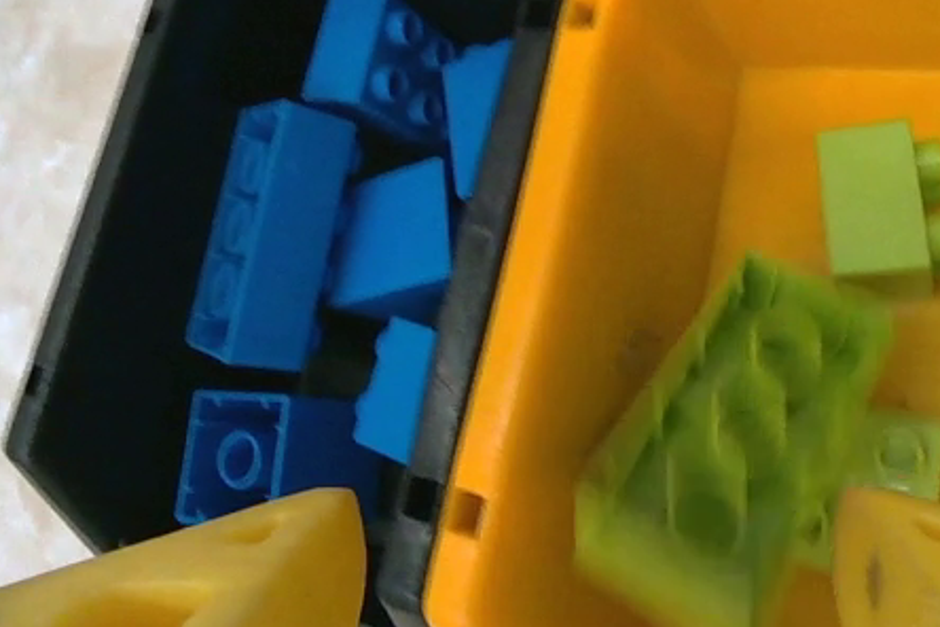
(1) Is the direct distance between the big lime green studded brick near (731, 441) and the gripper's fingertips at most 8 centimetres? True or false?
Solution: True.
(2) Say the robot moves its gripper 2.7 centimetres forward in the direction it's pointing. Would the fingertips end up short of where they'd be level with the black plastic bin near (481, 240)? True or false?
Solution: True.
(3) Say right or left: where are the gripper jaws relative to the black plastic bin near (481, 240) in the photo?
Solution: Right.
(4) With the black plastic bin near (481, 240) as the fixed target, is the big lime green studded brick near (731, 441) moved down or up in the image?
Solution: Up.
